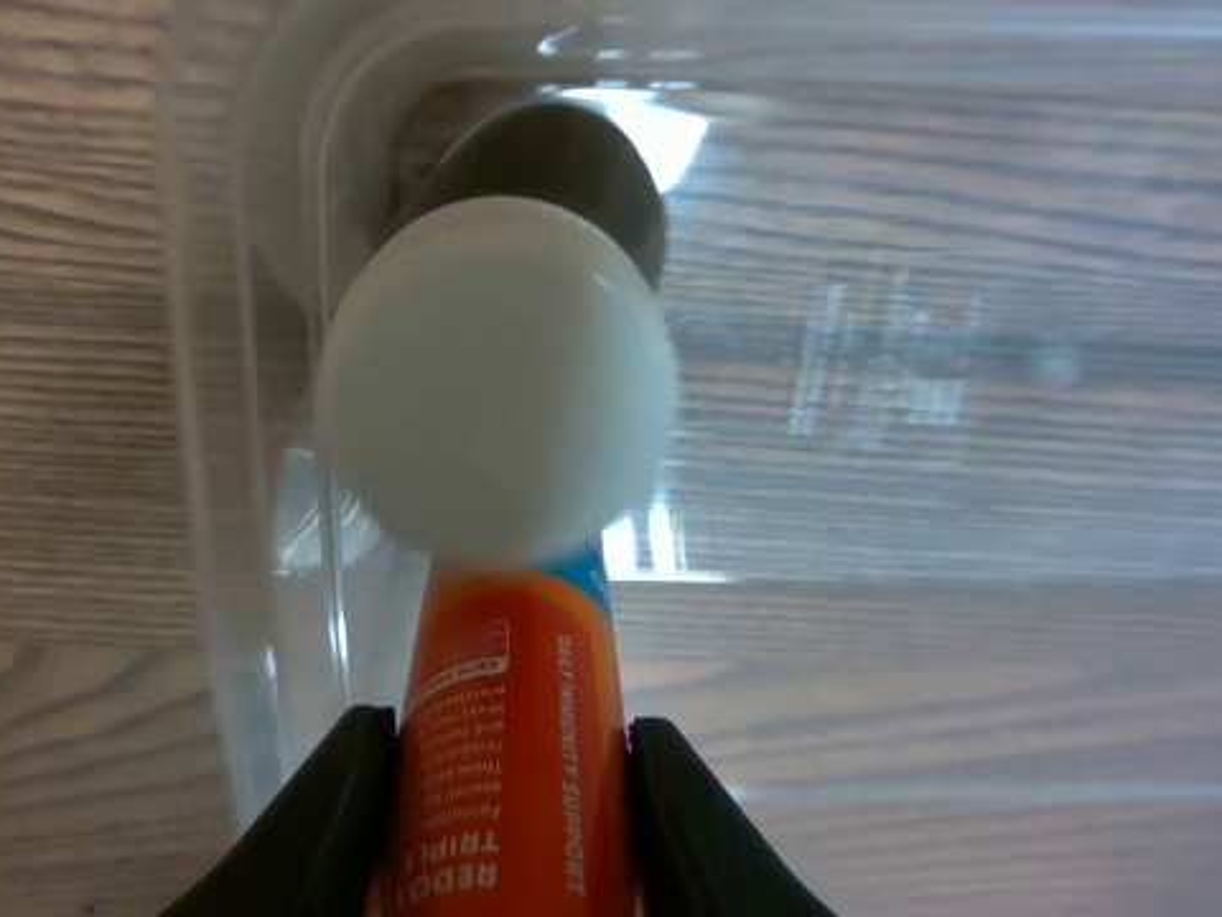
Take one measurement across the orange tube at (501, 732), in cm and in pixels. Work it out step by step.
Physical span ≈ 2.3 cm
Endpoints: (403, 732), (622, 732)
Span in pixels = 622 − 403 = 219 px
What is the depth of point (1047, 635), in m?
0.216
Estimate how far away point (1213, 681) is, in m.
0.224
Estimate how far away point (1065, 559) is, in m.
0.207
